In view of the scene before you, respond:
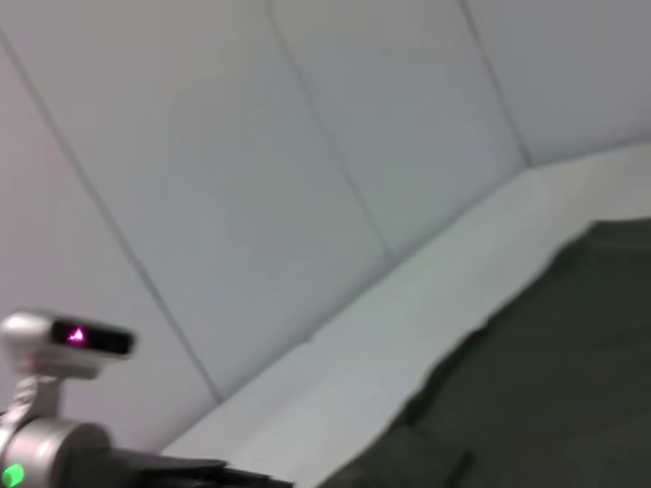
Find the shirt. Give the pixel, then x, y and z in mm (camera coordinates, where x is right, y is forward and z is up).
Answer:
(549, 398), at (184, 524, -127)

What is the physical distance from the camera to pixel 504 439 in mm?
503

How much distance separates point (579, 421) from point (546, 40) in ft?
2.631

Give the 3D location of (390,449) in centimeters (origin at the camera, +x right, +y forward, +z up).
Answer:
(5.3, 55.5, -18.2)

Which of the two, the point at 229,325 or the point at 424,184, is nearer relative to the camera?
the point at 229,325

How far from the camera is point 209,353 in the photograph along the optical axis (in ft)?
3.145

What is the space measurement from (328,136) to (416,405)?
570 millimetres

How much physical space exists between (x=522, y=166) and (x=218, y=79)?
25.67 inches

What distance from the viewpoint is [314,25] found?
3.397 feet

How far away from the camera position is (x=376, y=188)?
3.634 feet

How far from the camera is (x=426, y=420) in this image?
0.587 meters

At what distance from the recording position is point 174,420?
0.932 m

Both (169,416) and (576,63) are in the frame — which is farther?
(576,63)

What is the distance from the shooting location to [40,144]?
835mm

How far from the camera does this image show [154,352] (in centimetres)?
91.6

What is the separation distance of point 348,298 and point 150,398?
1.202 ft

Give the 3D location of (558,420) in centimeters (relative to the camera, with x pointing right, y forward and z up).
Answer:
(18.0, 49.1, -13.7)

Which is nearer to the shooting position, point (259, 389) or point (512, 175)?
point (259, 389)
